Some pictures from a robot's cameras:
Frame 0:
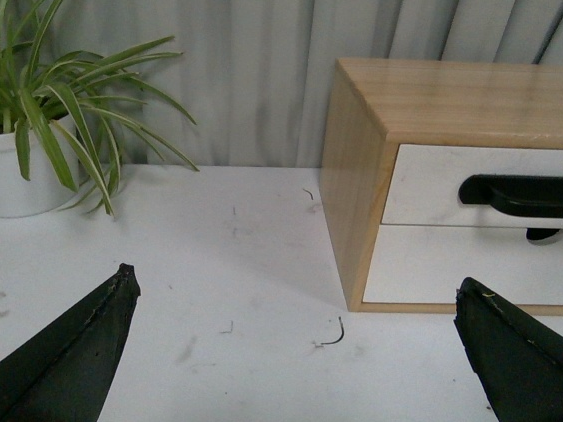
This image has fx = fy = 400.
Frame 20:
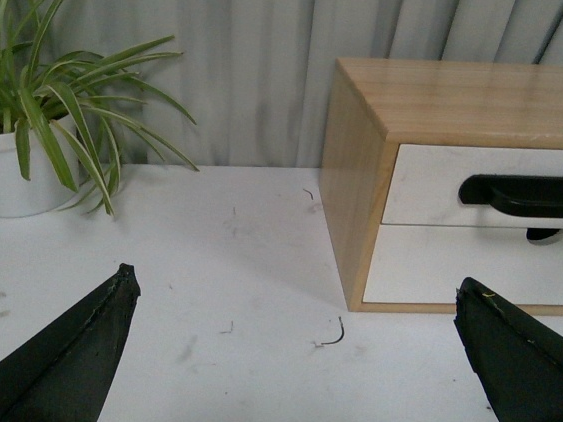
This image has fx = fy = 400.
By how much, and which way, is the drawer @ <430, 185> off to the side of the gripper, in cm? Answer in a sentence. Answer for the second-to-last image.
The side offset from the fingertips to the drawer @ <430, 185> works out to 14 cm right.
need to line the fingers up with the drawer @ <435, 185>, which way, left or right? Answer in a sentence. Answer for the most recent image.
Relative to the end effector, the drawer @ <435, 185> falls on the right.
